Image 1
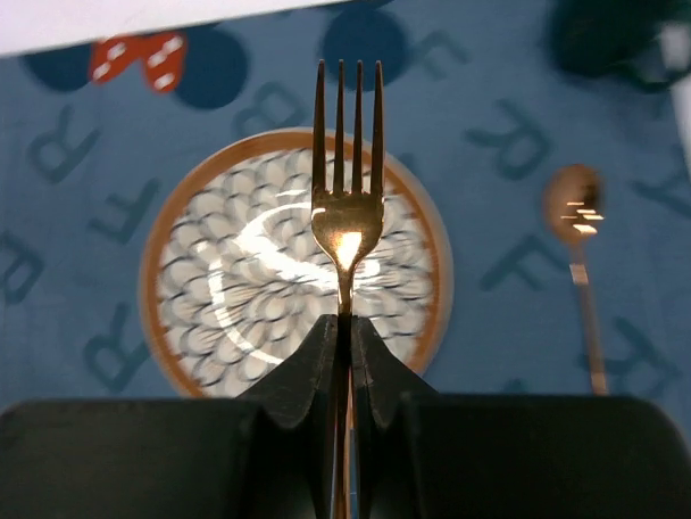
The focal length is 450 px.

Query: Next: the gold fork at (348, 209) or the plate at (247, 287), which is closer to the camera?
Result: The gold fork.
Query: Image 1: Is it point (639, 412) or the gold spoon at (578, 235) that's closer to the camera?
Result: Point (639, 412).
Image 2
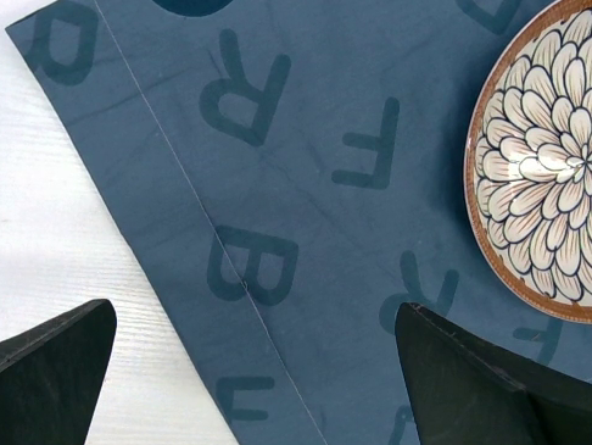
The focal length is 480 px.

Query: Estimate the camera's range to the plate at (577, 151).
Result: 323 mm.
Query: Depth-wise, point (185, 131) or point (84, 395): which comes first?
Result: Point (84, 395).
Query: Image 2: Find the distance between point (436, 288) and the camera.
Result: 318 mm.
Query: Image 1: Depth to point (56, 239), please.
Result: 346 mm.
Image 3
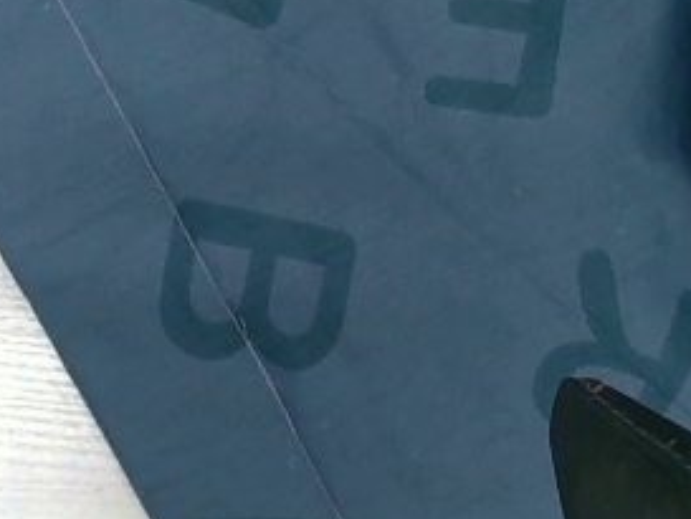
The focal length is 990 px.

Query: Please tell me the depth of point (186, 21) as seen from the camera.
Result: 273 mm.
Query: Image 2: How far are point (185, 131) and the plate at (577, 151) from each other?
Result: 253 mm.
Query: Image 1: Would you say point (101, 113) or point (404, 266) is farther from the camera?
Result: Point (101, 113).
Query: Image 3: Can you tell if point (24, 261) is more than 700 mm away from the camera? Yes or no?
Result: No.
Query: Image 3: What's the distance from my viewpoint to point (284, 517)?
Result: 301 mm.
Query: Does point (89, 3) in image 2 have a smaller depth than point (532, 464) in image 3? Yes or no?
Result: Yes.
